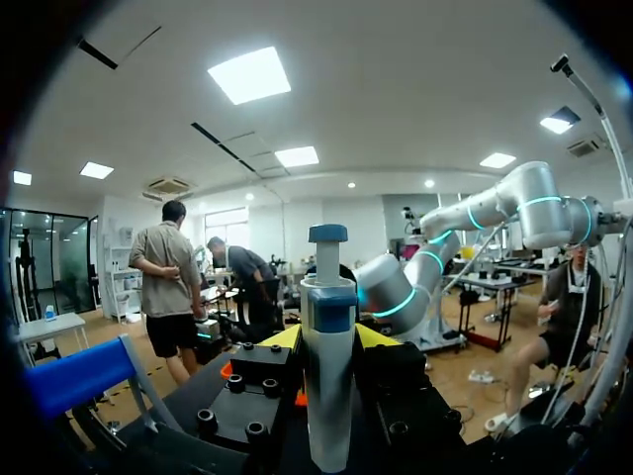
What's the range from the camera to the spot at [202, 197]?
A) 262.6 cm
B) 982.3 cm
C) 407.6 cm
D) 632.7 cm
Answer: C
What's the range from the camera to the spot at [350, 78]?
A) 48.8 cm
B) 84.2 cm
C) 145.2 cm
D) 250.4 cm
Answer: C
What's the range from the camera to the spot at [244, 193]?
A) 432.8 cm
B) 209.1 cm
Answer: A
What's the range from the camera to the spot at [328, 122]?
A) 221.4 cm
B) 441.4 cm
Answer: A
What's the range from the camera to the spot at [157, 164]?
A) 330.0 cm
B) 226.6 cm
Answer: B
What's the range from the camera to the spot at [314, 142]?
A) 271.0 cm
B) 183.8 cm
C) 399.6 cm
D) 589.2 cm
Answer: A
